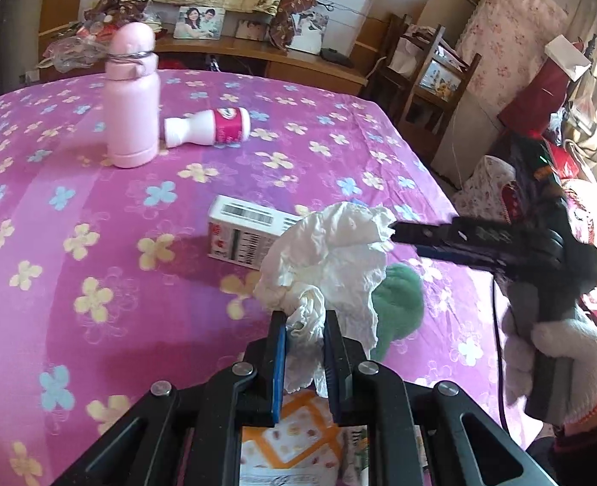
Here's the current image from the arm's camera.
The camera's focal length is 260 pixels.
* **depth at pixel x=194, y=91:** 0.433 metres
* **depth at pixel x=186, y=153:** 0.300 metres
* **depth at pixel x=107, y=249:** 0.190 metres
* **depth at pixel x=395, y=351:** 0.213 metres
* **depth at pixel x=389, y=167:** 0.436 metres
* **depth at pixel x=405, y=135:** 1.291 metres
